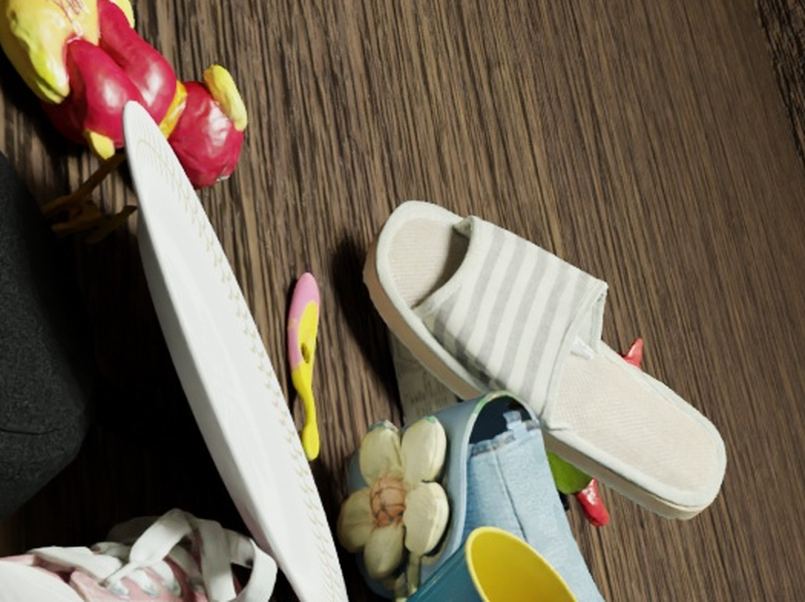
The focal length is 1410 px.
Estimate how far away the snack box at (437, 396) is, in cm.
92.2
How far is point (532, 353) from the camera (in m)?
0.84
